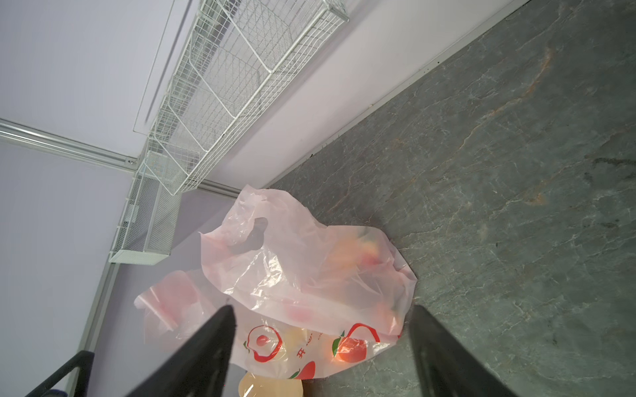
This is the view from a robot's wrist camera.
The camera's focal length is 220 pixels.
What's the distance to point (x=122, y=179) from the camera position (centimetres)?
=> 67.6 cm
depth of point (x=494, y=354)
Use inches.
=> 11.8 in
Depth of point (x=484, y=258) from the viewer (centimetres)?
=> 33.4 cm
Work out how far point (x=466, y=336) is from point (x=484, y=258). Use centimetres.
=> 11.0 cm
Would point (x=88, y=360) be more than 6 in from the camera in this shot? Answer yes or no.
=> yes
